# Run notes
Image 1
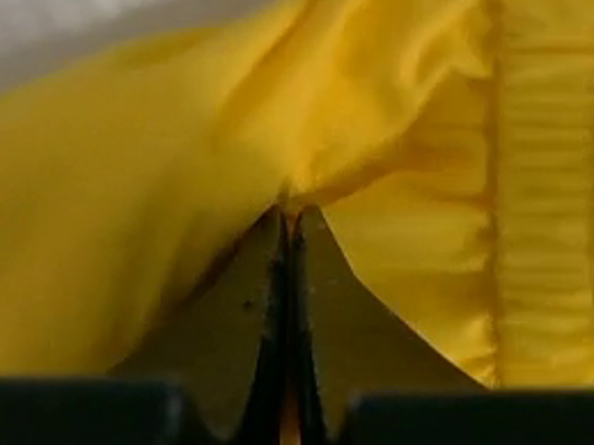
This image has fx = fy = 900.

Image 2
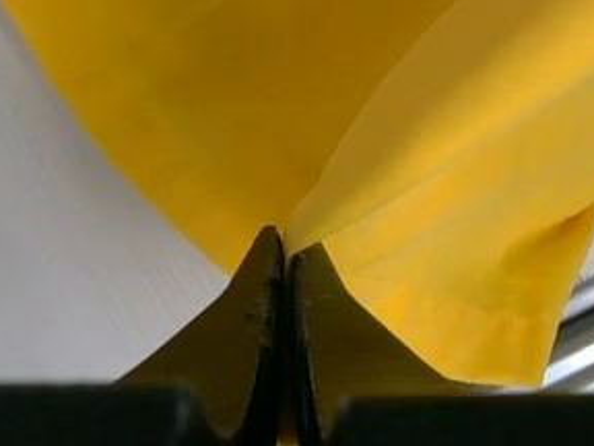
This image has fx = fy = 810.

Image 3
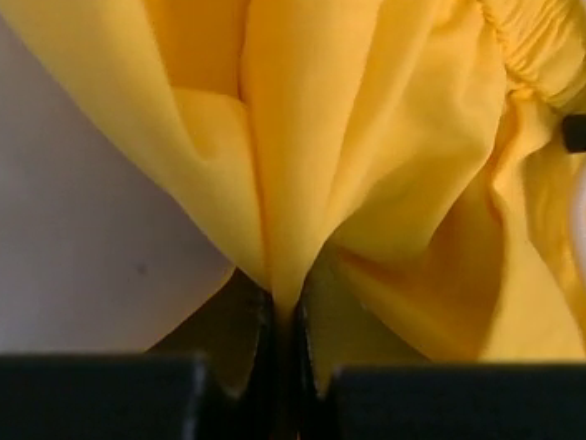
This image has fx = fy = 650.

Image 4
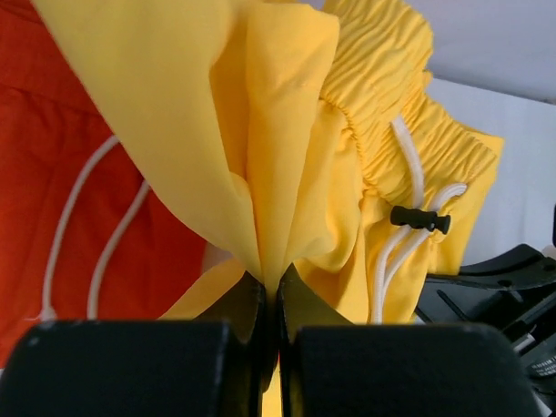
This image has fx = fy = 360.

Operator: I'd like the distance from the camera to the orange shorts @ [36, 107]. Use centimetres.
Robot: 24.9 cm
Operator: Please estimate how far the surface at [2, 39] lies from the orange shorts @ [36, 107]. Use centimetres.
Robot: 5.2 cm
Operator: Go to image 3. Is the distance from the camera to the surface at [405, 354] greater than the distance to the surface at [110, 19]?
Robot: no
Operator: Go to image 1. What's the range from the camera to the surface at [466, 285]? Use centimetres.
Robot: 14.9 cm
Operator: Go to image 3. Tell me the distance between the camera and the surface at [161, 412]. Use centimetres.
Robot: 3.4 cm
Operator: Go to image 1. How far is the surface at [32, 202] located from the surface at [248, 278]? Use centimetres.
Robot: 3.2 cm
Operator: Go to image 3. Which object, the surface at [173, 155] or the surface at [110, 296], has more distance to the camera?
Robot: the surface at [110, 296]
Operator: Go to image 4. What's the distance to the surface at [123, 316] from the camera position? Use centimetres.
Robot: 26.7 cm
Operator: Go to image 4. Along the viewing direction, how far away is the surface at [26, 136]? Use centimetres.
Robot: 24.5 cm
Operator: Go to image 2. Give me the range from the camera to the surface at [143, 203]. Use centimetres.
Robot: 35.5 cm
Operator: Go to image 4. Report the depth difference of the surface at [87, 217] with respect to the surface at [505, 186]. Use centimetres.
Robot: -16.1 cm
